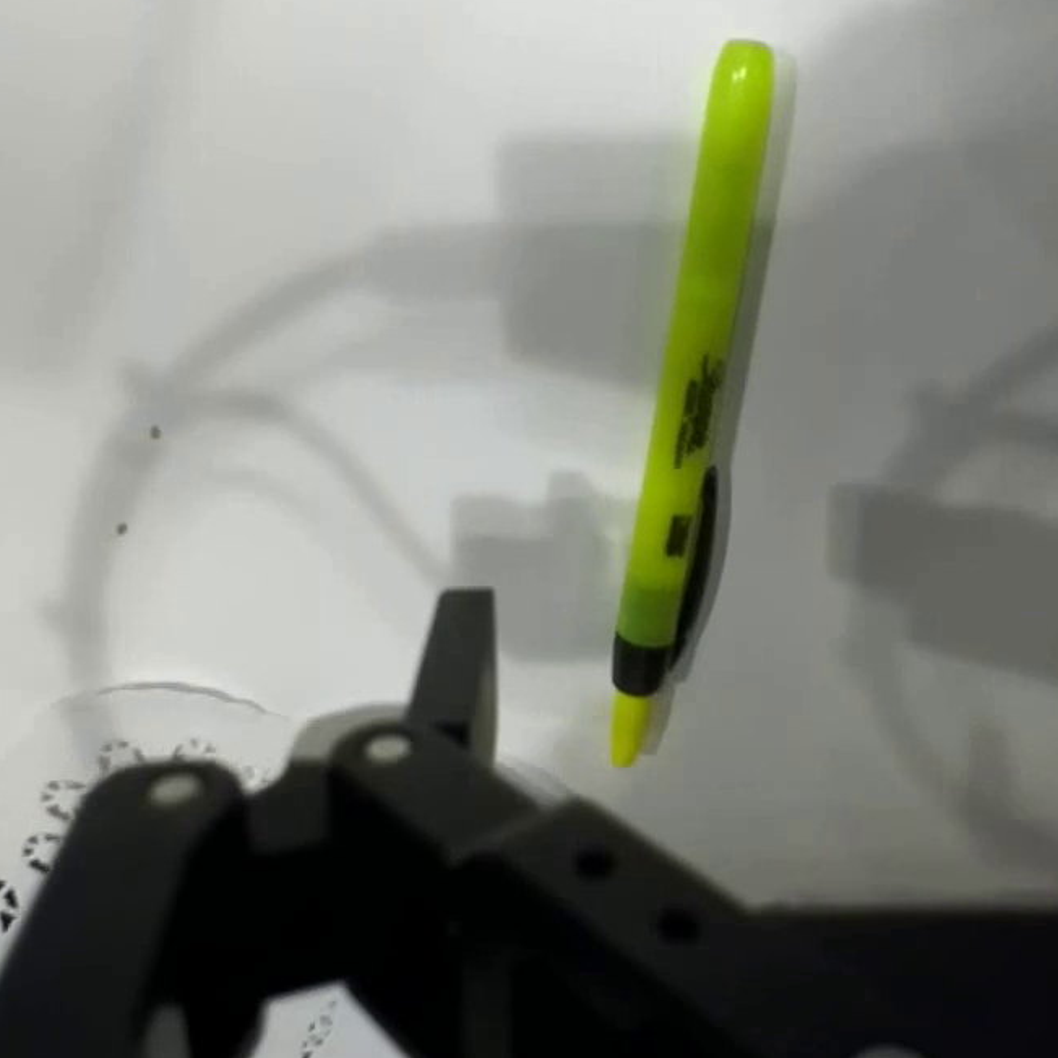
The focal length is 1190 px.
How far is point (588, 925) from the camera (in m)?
0.084
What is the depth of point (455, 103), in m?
0.222
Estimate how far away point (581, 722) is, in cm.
27.1
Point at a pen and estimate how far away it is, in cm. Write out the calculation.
Location: (685, 388)
Edges: (631, 763), (756, 42)
Apparent size = sqrt((756 - 631)^2 + (763 - 42)^2) = 732 px
Actual size ≈ 15.1 cm
Distance = focal length * actual size / apparent size = 1190 * 15.1 / 732 = 24.5 cm
